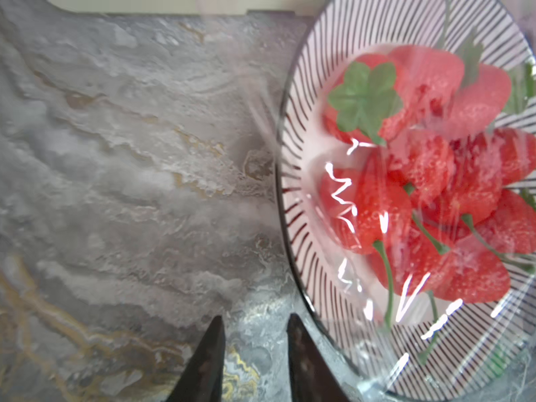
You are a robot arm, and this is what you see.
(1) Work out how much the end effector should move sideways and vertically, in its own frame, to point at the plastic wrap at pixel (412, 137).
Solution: Right 7.3 cm / up 6.4 cm
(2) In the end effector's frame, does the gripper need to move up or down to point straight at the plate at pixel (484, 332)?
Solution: Down
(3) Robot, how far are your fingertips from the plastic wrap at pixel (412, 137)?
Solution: 10.6 cm
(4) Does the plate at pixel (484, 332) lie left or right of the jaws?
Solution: Right
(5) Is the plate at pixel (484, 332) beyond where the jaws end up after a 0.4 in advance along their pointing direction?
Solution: Yes
